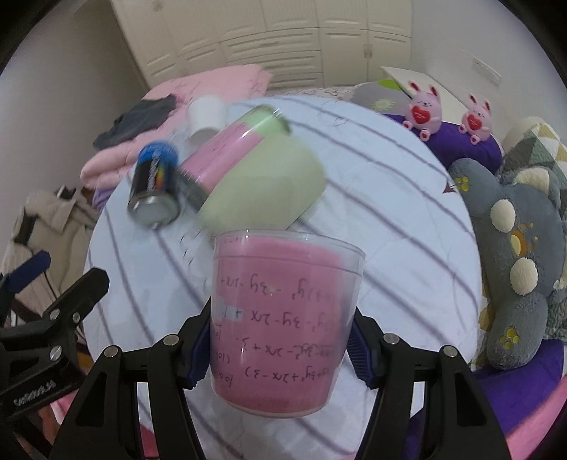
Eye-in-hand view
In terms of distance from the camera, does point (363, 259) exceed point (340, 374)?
no
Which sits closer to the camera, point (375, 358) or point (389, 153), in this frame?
point (375, 358)
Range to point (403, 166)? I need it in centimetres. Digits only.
23.1
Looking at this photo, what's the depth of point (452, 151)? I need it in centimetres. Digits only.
46.2
